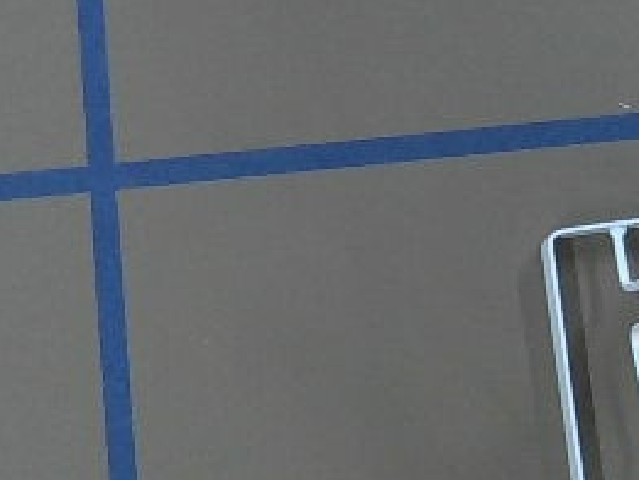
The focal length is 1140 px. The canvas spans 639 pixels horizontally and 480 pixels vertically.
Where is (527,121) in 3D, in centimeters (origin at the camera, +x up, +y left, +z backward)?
(4.5, -7.9, -42.9)

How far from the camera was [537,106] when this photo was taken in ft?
1.41

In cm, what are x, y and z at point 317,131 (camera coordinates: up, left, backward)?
(4.1, 0.1, -43.0)

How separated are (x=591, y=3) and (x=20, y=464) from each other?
0.901ft

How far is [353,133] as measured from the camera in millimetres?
430

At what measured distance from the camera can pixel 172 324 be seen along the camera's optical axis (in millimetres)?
421

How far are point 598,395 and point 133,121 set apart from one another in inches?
7.91

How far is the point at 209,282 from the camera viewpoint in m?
0.42

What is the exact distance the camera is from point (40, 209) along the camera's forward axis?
427mm

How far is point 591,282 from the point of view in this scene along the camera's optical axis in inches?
16.49

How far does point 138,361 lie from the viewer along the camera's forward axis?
1.375 ft

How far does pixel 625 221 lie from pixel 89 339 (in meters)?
0.20

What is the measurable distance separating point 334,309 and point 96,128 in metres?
0.11

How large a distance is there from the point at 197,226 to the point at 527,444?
146mm

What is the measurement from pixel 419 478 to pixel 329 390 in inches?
1.80

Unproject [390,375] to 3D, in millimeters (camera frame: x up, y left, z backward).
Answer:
(-50, -26, -416)

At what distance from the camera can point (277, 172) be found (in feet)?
1.41

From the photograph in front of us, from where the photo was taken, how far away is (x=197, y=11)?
0.44 metres
